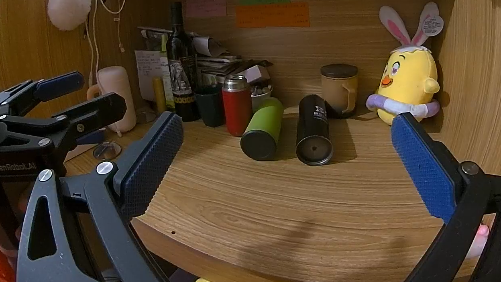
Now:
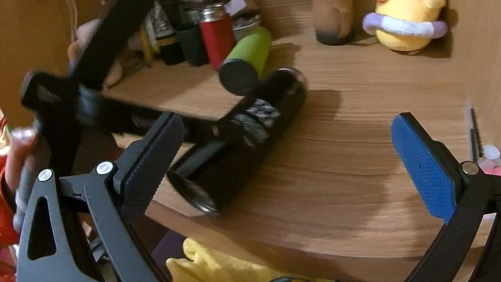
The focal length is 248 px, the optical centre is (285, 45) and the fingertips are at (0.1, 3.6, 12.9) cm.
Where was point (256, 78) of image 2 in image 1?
[274, 147]
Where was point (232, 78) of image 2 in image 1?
[252, 145]
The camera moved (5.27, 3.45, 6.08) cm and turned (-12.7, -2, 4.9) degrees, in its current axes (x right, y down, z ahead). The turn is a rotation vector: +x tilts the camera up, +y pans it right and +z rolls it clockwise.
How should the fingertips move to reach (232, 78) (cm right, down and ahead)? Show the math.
Same point in image 1: (252, 145)
Lens distortion: small
Without the rotation = (252, 145) rotated by (12.7, 2, -4.9) degrees = (268, 87)
Disparity in x = 268 - 232 = 36 px
Pixels from centre = 268 - 285 = -17 px
Depth = (focal length * move right - pixels from centre * move ahead) / disparity = (248 * 5.27 - (-17) * 6.08) / 36 = (1306.96 - (-103.36)) / 36 = 1410.32 / 36 = 39.2 cm
Right of the camera ≈ -8.6 cm
Down from the camera ≈ 5.2 cm
From the fingertips = (right, down, depth) - fingertips = (-8.6, 5.2, 39.2) - (0.1, 3.6, 12.9) = (-8.7, 1.6, 26.3) cm
Is that point where the fingertips would close? no
